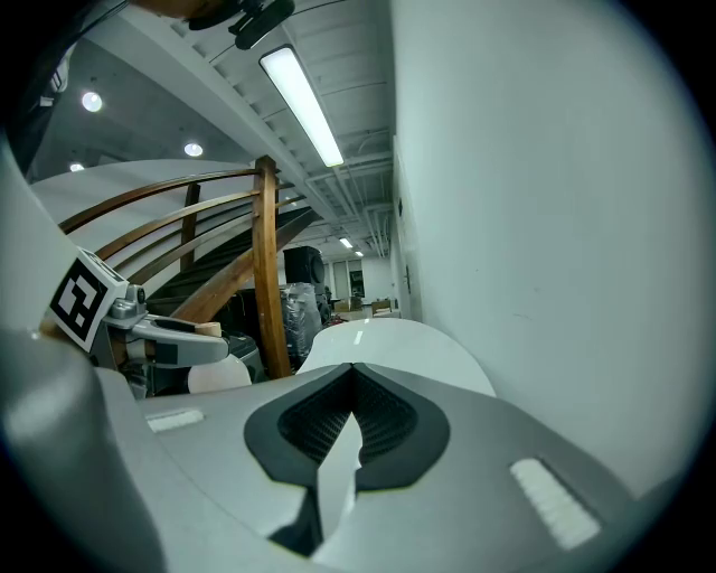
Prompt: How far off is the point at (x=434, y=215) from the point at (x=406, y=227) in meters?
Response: ~0.85 meters

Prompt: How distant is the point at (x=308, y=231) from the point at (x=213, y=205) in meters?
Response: It's about 2.40 meters.

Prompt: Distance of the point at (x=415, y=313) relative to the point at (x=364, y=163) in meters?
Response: Around 1.66 meters.

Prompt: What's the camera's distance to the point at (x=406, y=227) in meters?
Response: It's roughly 1.46 meters from the lens.

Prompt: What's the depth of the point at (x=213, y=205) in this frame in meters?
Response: About 0.80 meters from the camera.

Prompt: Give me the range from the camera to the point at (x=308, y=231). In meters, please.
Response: Roughly 3.14 meters from the viewpoint.

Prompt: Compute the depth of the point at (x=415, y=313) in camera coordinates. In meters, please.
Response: It's roughly 1.61 meters from the lens.

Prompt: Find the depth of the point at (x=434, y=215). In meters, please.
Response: Depth: 0.66 meters.

